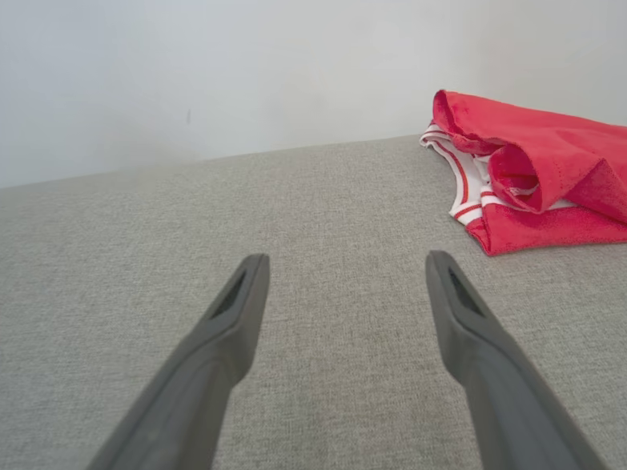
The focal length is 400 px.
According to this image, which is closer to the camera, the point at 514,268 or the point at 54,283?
the point at 514,268

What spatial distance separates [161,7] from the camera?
510 millimetres

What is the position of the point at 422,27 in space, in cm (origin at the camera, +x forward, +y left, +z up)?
(51.0, -14.2, 27.2)

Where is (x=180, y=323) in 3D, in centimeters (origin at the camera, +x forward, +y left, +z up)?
(20.4, 6.7, -4.4)

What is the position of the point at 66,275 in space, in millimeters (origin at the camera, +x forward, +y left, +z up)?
(253, 149, -25)

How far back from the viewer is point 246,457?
0.481ft

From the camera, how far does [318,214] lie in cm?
27.2

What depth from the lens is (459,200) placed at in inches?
10.06

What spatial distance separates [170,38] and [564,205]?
50.6 centimetres

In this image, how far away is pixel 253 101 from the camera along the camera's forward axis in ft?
1.849

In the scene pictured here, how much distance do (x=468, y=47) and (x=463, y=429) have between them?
1.720 feet

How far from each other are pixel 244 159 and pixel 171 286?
0.667ft

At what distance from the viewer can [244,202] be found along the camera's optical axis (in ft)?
0.993

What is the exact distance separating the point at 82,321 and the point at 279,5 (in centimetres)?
44.5

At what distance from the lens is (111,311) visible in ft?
0.716

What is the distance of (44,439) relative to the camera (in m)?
0.165

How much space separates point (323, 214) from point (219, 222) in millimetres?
72

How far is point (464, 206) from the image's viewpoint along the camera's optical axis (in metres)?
0.242

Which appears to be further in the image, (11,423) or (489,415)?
(11,423)

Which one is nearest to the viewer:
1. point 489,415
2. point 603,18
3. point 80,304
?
point 489,415

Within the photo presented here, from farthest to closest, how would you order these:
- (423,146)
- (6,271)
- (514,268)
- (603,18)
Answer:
(603,18) → (423,146) → (6,271) → (514,268)

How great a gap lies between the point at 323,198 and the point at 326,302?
10.8 cm

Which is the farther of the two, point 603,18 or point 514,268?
point 603,18
